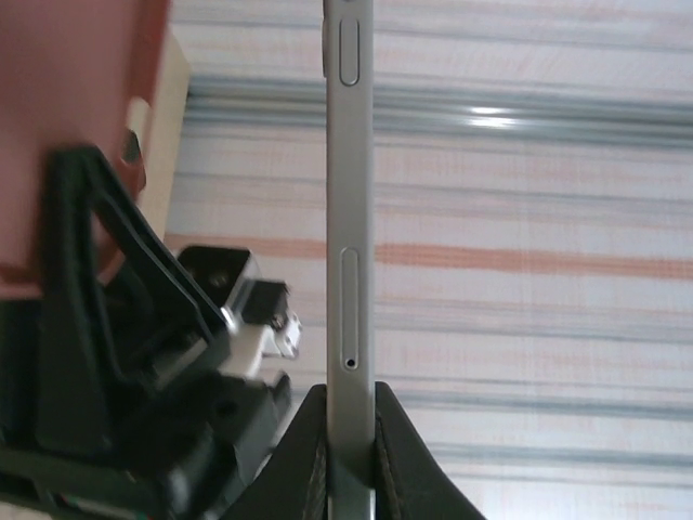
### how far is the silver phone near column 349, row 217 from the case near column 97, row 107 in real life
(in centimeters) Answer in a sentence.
The real-world distance between the case near column 97, row 107 and the silver phone near column 349, row 217 is approximately 8.7 cm.

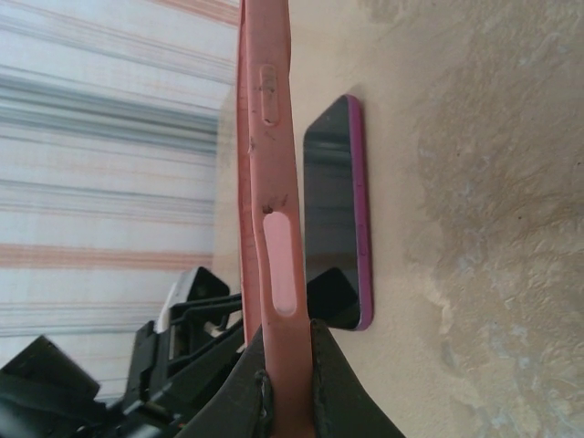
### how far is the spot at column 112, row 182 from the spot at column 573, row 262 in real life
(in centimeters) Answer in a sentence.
The real-world distance between the spot at column 573, row 262 and the spot at column 112, row 182 is approximately 66.0 cm.

